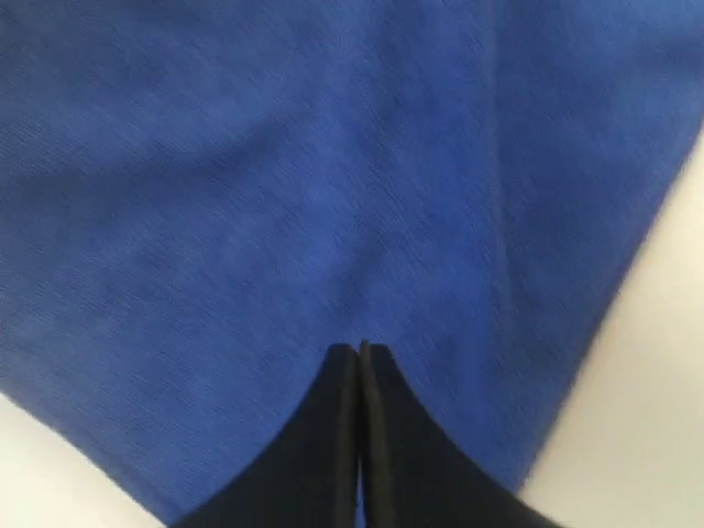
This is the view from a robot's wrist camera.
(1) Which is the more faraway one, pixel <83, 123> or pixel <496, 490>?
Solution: Pixel <83, 123>.
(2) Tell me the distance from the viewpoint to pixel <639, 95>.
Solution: 190 mm.
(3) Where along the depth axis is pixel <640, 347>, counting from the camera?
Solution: 195 mm.
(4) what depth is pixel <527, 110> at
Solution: 185 mm.
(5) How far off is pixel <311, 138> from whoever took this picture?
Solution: 172 mm.
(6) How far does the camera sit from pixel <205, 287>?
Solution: 165 mm.
